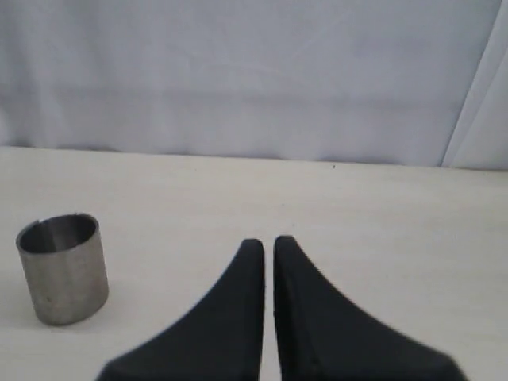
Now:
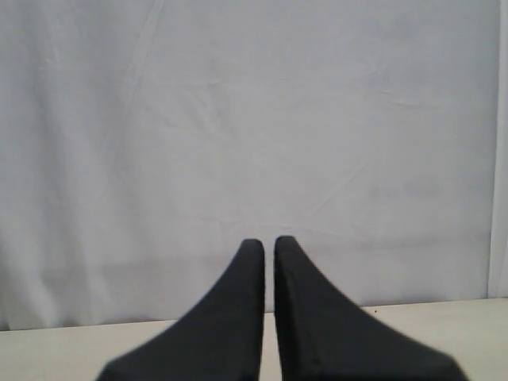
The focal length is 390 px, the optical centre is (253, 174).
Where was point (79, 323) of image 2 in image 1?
[33, 144]
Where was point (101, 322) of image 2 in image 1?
[56, 146]
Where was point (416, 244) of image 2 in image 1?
[389, 107]
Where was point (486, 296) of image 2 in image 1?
[441, 164]
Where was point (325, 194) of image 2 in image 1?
[308, 40]
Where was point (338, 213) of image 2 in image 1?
[318, 63]
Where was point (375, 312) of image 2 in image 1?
[333, 167]
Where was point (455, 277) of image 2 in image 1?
[417, 143]
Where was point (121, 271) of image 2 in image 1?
[76, 95]
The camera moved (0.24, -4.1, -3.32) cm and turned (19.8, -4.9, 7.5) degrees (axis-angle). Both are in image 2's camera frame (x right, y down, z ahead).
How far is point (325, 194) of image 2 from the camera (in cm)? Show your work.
In image 1: (308, 40)
Lens distortion: small
Without the rotation = (308, 40) rotated by (-19.8, 4.9, -7.5) degrees = (330, 171)
Disparity in y = 171 - 194 = -23 px
Pixels from centre = 171 - 174 = -3 px
Depth = (focal length · move down - pixels from centre · move ahead) / disparity = (390 · (-4.1) - (-3) · (-3.32)) / (-23) = (-1599 - 9.96) / (-23) = -1608.96 / (-23) = 70.0 cm
